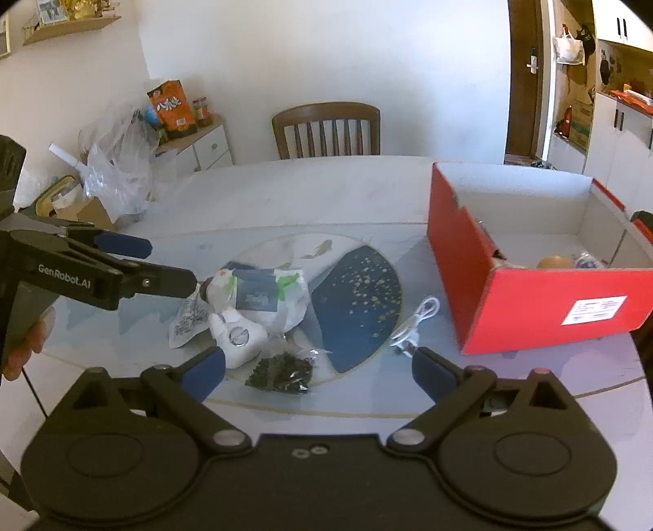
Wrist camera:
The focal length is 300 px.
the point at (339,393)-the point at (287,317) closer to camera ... the point at (339,393)
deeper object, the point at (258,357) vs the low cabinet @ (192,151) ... the low cabinet @ (192,151)
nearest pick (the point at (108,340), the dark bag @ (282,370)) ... the dark bag @ (282,370)
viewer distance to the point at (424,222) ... 0.435 m
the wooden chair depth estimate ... 1.125 m
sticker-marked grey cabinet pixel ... not in view
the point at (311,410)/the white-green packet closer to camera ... the point at (311,410)
